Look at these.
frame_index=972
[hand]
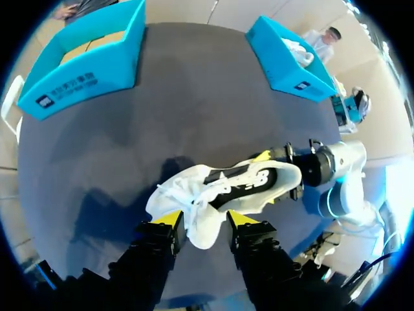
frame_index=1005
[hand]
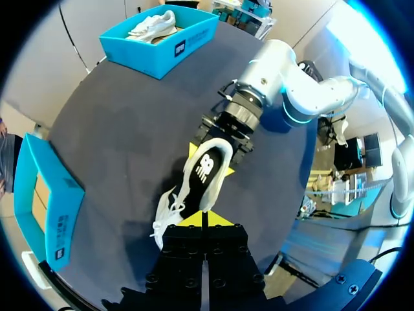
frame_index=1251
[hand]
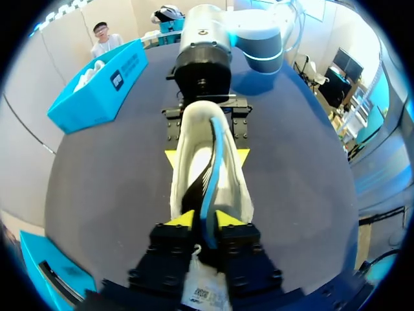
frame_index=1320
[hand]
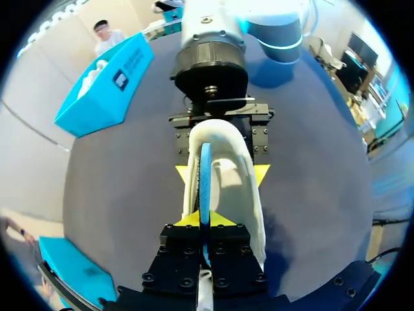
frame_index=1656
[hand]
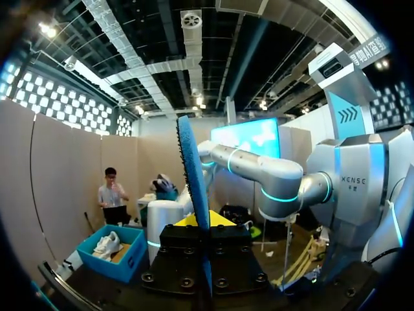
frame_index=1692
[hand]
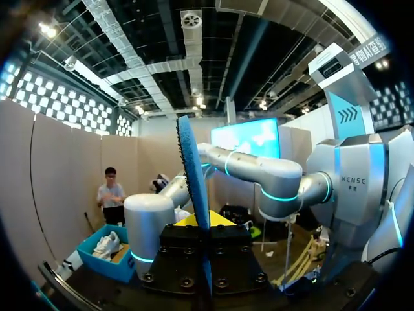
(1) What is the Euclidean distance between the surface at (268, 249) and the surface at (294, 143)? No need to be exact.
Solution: 1925 millimeters
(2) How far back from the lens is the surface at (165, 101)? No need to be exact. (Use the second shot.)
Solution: 360 millimeters
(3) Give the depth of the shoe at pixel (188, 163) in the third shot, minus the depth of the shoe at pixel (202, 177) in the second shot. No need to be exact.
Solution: -90 millimeters
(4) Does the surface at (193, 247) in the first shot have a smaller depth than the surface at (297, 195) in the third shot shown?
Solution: no
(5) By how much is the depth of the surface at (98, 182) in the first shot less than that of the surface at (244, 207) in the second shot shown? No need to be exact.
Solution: 132 millimeters
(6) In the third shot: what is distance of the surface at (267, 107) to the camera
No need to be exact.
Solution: 297 millimeters
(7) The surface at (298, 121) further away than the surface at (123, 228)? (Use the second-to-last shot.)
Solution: yes
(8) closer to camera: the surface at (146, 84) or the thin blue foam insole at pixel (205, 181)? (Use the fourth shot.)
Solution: the thin blue foam insole at pixel (205, 181)
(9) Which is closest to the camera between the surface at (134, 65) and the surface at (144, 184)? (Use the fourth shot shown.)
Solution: the surface at (144, 184)
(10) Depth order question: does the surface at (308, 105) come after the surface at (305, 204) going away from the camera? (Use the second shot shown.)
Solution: no
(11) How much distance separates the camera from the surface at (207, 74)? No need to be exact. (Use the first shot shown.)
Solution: 316 millimeters
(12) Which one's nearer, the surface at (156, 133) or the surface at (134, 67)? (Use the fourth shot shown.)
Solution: the surface at (156, 133)
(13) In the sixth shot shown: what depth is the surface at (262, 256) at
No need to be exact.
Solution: 1403 millimeters
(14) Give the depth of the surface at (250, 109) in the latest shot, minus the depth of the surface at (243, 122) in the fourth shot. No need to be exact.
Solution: 6534 millimeters
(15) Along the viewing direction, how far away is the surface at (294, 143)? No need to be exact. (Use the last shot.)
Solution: 2214 millimeters
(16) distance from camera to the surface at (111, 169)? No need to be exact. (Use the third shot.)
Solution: 244 millimeters
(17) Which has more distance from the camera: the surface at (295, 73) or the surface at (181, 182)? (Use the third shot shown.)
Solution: the surface at (295, 73)
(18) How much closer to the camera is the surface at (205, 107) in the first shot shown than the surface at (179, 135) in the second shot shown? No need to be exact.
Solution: 48 millimeters
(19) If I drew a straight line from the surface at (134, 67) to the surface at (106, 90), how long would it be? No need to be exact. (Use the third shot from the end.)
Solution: 158 millimeters
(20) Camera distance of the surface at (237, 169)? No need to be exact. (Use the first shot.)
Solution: 237 millimeters
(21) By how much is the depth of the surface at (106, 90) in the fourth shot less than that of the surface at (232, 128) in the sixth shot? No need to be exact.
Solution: 1676 millimeters
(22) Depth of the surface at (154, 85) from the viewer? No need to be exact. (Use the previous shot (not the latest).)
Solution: 4559 millimeters
